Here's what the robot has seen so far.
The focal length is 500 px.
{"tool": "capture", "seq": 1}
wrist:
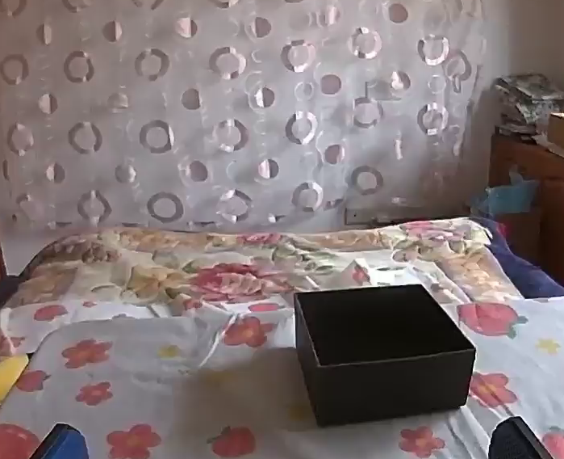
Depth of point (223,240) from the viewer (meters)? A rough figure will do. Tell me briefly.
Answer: By my estimate, point (223,240) is 1.6 m from the camera.
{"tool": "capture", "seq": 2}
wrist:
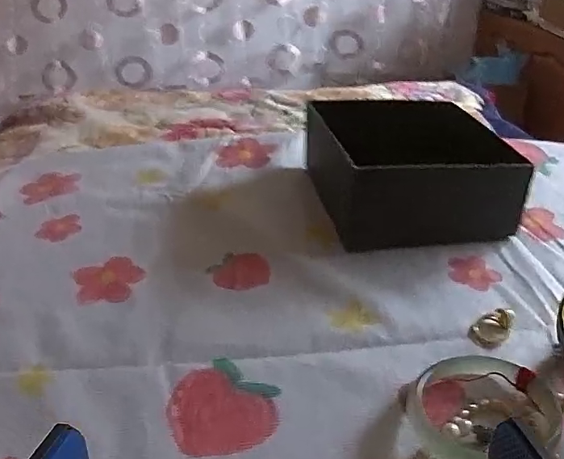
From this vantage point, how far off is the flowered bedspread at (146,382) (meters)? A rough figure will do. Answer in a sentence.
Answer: The distance from the camera to the flowered bedspread at (146,382) is 0.2 m.
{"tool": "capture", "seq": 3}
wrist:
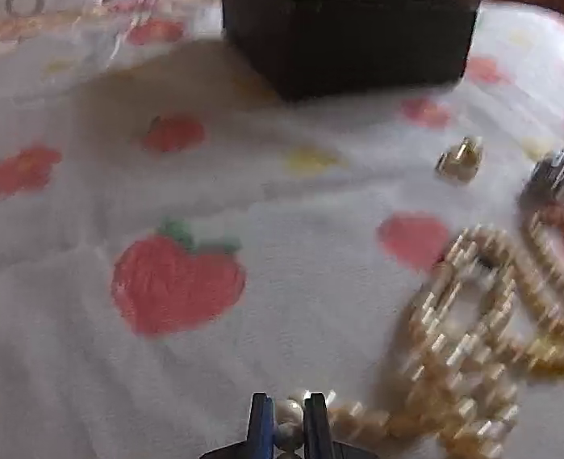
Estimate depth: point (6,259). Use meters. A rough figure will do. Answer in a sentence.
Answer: From where the picture was taken, point (6,259) is about 0.2 m away.
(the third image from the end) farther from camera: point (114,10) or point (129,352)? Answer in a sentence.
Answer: Comparing point (114,10) with point (129,352), the object at greater depth is point (114,10).
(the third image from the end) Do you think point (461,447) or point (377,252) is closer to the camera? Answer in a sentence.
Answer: Of point (461,447) and point (377,252), nearest the camera position is point (461,447).
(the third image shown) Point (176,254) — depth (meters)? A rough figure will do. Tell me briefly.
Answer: The range from the camera to point (176,254) is 0.2 m.
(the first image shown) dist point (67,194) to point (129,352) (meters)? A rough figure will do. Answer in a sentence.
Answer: In the real scene, point (67,194) and point (129,352) are separated by 1.9 m, point to point.
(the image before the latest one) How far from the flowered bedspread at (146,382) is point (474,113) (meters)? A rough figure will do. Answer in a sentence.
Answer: Measured point to point, point (474,113) and the flowered bedspread at (146,382) are 1.3 m apart.
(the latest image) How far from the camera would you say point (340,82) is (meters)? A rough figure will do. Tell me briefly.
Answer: From the lens, point (340,82) is about 0.3 m away.
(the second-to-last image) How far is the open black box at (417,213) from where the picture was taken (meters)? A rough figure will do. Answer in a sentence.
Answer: The photo places the open black box at (417,213) at a depth of 0.3 m.
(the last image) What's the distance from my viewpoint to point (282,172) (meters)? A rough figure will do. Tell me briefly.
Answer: The camera's distance to point (282,172) comes out to 0.2 m.
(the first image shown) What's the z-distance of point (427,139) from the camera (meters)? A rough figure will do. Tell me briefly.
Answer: By my estimate, point (427,139) is 2.3 m from the camera.
